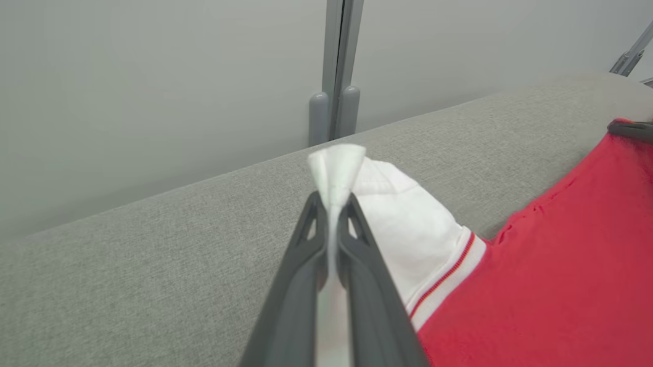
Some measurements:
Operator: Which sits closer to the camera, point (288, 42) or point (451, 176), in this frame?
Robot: Looks like point (451, 176).
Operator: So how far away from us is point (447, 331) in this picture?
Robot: It's roughly 18.5 centimetres from the lens.
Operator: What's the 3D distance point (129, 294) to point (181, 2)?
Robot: Best guess: 35.6 centimetres.
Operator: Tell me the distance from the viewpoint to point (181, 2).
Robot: Estimated at 38.2 centimetres.
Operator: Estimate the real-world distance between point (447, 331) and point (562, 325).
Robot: ~7.6 centimetres
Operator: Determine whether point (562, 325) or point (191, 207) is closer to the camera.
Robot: Point (562, 325), I think.
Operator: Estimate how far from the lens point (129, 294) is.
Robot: 20.8 centimetres.
